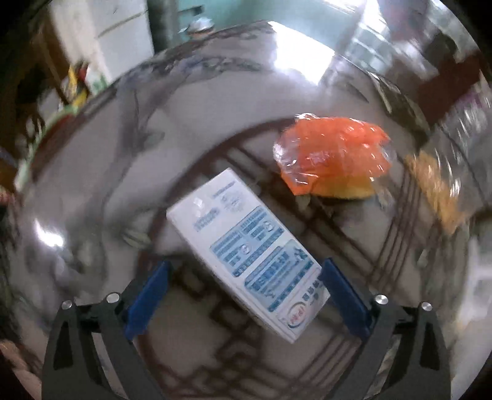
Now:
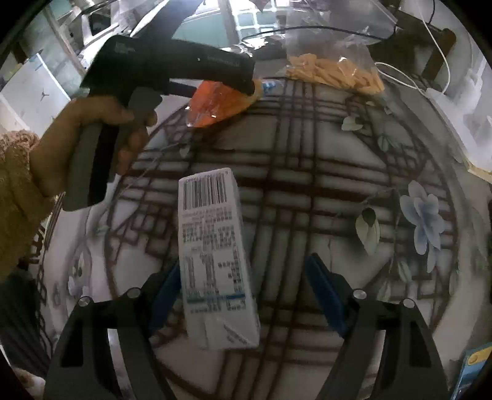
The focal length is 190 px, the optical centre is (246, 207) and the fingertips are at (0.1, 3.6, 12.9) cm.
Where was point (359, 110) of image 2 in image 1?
[432, 244]
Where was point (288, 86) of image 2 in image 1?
[406, 180]
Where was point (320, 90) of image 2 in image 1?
[421, 204]
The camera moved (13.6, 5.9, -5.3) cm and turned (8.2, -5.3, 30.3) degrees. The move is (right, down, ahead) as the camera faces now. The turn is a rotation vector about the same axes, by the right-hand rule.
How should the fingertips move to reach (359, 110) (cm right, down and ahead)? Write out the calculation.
Match in image 1: (432, 244)
Lens distortion: too large to triangulate
Estimated depth ~ 20.1 cm
Right of the camera ~ 15.5 cm
Down from the camera ~ -13.3 cm
Offset = (right, down, depth) - fingertips = (15.5, -13.3, 20.1) - (0.1, 3.6, 12.9) = (15.4, -16.9, 7.2) cm
Between the fingers? no
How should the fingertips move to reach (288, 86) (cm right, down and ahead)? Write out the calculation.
Match in image 1: (406, 180)
Lens distortion: too large to triangulate
Estimated depth ~ 24.1 cm
Right of the camera ~ 6.4 cm
Down from the camera ~ -18.3 cm
Offset = (right, down, depth) - fingertips = (6.4, -18.3, 24.1) - (0.1, 3.6, 12.9) = (6.3, -21.9, 11.2) cm
Between the fingers? no
